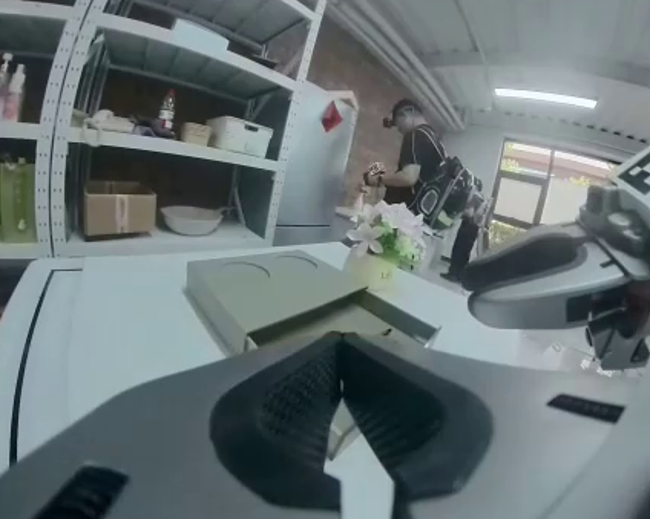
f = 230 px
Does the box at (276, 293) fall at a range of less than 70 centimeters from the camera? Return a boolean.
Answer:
true
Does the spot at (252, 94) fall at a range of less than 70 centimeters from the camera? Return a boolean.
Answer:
false
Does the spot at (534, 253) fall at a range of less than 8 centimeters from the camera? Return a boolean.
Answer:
false
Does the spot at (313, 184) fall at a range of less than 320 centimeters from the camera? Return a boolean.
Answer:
true
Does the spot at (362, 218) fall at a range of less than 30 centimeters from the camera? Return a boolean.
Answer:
false
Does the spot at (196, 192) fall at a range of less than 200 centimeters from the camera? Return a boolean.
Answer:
true
